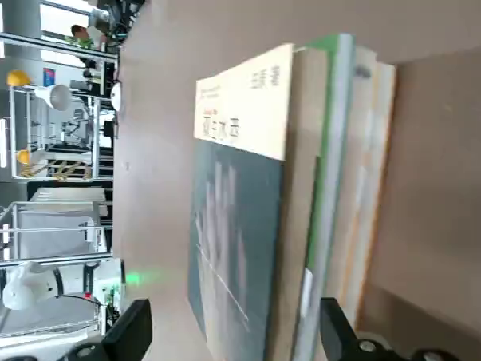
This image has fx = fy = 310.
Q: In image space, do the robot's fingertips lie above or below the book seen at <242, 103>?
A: The robot's fingertips appear below the book seen at <242, 103> in the frame.
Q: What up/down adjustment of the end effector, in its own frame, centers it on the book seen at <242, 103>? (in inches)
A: Relative to where the jaws point in the wrist view, the book seen at <242, 103> is 4 inches up.
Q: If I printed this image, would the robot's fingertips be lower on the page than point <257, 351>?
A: No.
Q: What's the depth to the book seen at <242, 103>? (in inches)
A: The camera is separated from the book seen at <242, 103> by 7 inches.
